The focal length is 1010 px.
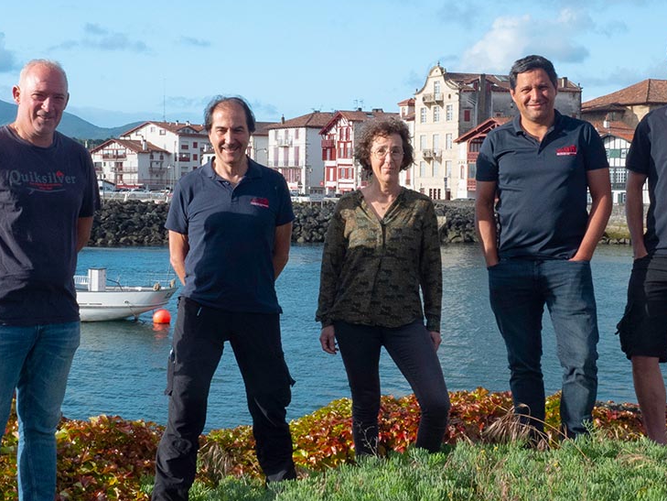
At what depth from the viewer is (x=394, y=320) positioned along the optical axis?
5742mm

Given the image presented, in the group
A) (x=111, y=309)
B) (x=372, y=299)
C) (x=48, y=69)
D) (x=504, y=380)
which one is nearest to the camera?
(x=48, y=69)

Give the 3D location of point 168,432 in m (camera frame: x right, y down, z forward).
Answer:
(-0.88, 0.97, 5.36)

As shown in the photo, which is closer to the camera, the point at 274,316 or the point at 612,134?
the point at 274,316

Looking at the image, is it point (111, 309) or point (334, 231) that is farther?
point (111, 309)

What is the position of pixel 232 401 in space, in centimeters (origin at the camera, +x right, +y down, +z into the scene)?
(-201, 300, 2008)

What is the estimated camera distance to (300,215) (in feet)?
260

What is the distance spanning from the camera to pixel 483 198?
6.05m

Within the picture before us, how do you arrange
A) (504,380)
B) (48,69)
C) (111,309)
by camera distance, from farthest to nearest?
(111,309) → (504,380) → (48,69)

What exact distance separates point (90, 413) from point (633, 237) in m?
15.6

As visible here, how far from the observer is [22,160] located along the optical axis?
4685 mm

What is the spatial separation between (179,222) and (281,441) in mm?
1332

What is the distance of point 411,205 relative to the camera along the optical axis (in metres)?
5.86

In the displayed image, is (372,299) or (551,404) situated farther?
(551,404)

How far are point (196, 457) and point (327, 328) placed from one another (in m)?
1.05

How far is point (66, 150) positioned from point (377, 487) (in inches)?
87.8

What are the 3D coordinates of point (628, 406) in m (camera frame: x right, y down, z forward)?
(2.31, 1.22, 8.07)

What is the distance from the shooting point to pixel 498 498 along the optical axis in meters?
4.63

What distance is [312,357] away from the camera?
25.4m

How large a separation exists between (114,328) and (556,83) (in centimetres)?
2892

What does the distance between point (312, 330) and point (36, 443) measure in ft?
85.2

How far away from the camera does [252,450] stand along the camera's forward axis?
645 centimetres

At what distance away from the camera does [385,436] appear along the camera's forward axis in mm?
6504
